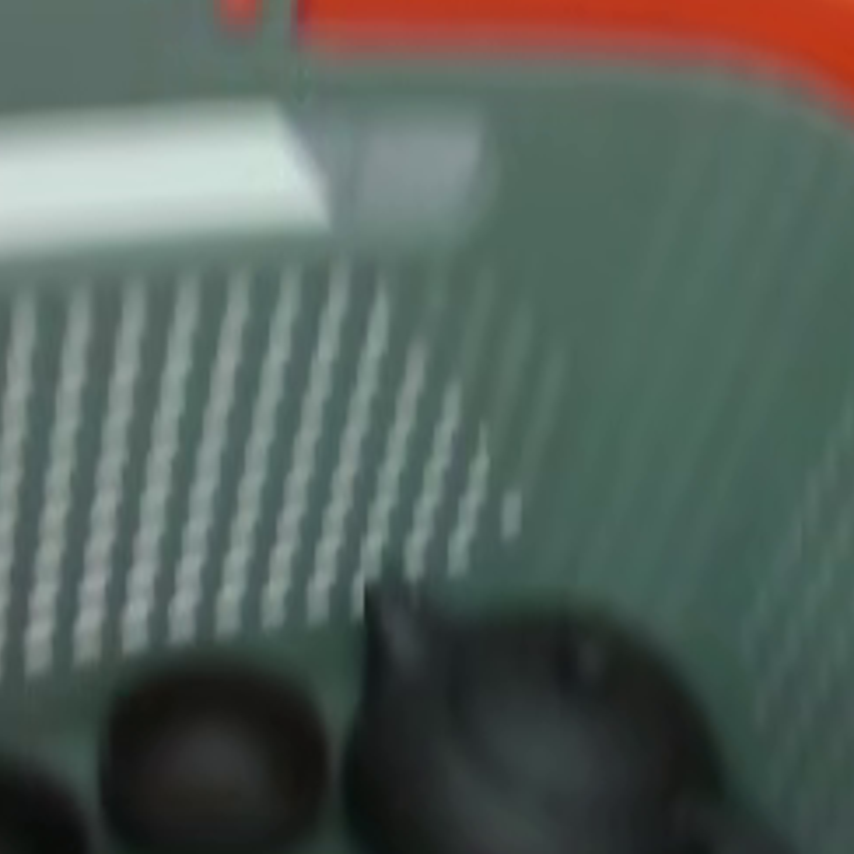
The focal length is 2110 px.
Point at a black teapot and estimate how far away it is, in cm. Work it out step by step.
Location: (533, 785)
Endpoints: (347, 756), (739, 809)
Span in pixels = √((739 − 347)² + (809 − 756)²) = 396 px
Real span ≈ 8.4 cm
Depth = focal length × real span ÷ span in pixels = 2110 × 8.4 ÷ 396 = 44.8 cm
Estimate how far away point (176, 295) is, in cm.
39.6
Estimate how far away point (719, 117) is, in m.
0.42
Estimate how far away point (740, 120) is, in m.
0.42
